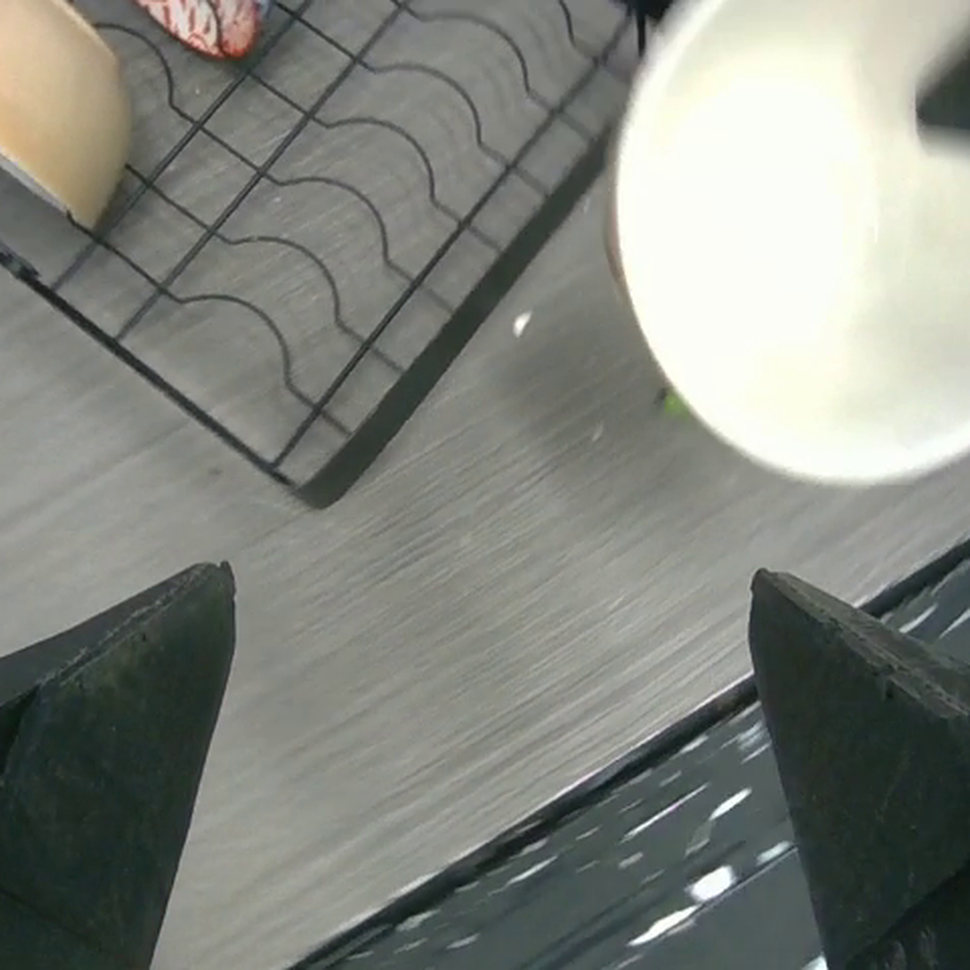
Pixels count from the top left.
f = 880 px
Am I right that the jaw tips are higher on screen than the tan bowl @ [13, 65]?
No.
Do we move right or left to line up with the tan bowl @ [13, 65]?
Left.
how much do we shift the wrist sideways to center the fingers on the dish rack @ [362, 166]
Left 6.4 centimeters.
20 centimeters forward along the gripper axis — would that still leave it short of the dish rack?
Yes.
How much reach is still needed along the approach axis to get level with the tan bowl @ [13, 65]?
23.2 centimeters.
